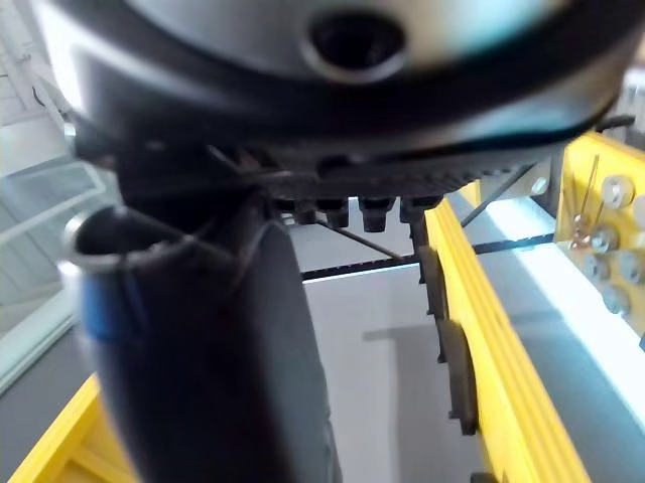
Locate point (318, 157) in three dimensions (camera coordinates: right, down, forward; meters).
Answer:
(-0.002, -0.018, 0.062)

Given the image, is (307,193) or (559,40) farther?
(307,193)

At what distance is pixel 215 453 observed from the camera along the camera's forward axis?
0.165ft

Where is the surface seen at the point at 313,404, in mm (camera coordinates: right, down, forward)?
(-4, 40, 77)

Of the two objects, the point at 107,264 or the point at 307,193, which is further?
the point at 307,193

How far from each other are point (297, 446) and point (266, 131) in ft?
0.219

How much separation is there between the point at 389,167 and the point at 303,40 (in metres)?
0.028

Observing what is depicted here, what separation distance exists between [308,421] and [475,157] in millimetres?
69

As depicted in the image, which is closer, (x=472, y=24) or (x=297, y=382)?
(x=472, y=24)

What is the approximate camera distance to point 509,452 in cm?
16.5

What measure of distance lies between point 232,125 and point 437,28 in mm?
38

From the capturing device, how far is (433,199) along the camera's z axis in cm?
9.0

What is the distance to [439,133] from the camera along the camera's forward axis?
0.185 ft

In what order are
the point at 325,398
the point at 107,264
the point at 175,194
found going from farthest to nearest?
the point at 325,398 > the point at 175,194 > the point at 107,264

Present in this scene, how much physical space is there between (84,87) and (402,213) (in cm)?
9.7

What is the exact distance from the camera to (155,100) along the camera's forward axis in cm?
5.3

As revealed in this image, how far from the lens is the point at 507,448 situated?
0.169 metres

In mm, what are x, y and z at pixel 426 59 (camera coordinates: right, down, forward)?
(16, -31, 51)

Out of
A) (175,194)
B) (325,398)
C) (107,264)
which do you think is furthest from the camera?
(325,398)

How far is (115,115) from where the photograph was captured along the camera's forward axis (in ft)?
0.180

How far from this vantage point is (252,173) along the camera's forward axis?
62mm

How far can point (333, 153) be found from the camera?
0.201 feet
